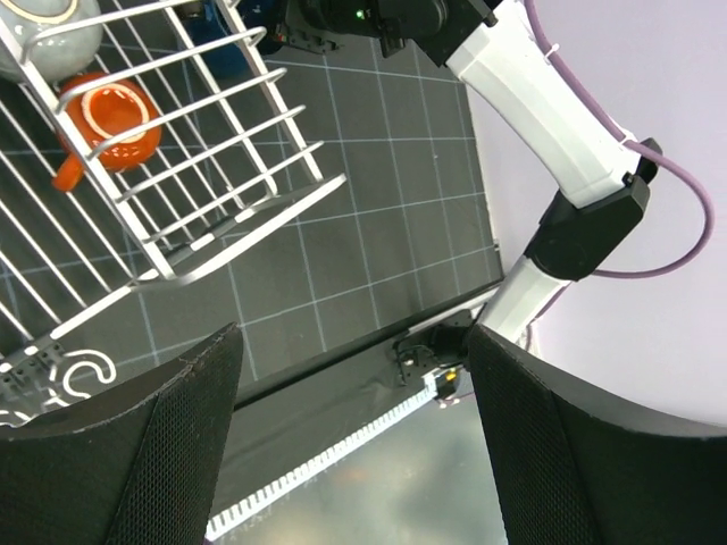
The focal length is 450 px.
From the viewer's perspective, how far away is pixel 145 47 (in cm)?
48.4

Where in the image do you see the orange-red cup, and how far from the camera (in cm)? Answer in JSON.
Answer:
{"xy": [109, 118], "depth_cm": 37.0}

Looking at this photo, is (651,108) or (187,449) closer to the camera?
(187,449)

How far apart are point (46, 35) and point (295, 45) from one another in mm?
275

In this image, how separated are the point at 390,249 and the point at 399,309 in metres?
0.10

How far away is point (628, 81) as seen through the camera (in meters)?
0.73

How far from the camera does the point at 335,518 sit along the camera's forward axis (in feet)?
1.99

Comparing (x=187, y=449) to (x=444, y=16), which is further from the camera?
(x=444, y=16)

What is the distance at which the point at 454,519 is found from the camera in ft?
2.53

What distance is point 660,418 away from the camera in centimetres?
6.9

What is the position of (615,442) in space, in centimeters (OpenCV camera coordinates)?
(3.5, 2.3, 6.1)

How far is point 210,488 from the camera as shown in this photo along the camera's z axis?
112 mm

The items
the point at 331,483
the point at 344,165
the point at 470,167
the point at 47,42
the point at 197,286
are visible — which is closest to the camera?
the point at 47,42

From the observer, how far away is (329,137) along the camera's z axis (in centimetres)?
64.5

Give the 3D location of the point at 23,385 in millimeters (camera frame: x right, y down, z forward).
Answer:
(-273, 88, 352)

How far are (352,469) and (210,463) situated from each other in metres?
0.57

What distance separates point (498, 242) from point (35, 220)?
0.77 m

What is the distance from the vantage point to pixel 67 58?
34.4cm

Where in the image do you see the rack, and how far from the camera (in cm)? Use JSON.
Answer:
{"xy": [227, 170], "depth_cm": 54.0}
